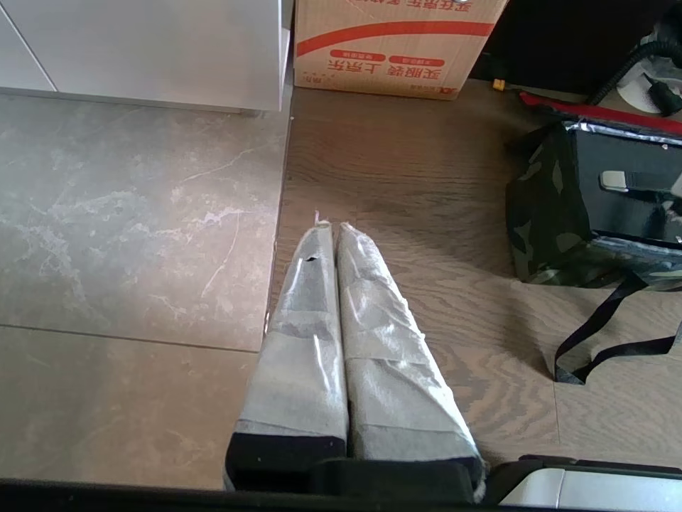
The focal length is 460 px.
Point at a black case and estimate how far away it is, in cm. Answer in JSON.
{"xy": [637, 207], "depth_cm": 60.9}
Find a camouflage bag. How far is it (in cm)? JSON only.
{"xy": [545, 212], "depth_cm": 65.7}
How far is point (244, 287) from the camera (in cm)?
71.7
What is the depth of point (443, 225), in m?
0.764
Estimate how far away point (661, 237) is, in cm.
59.0
